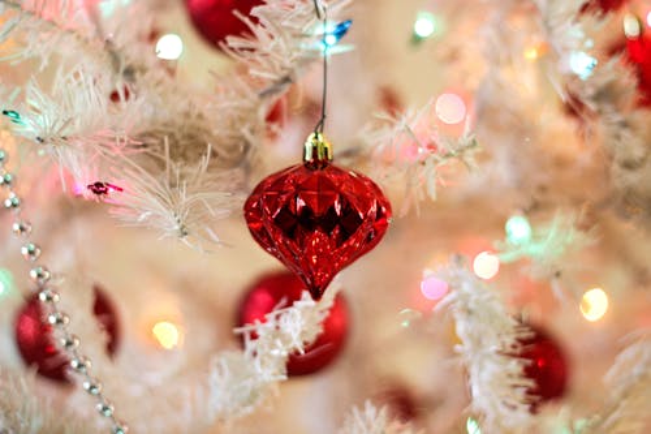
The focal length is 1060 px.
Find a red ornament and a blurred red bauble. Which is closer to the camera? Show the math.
Red ornament: at (317, 217), depth ≈ 42.8 cm
Blurred red bauble: at (288, 296), depth ≈ 57.8 cm
Compare the depths: 42.8 < 57.8
Closer to the camera: red ornament
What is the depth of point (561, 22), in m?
0.494
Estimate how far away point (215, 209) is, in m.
0.456
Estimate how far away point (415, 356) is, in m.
0.711
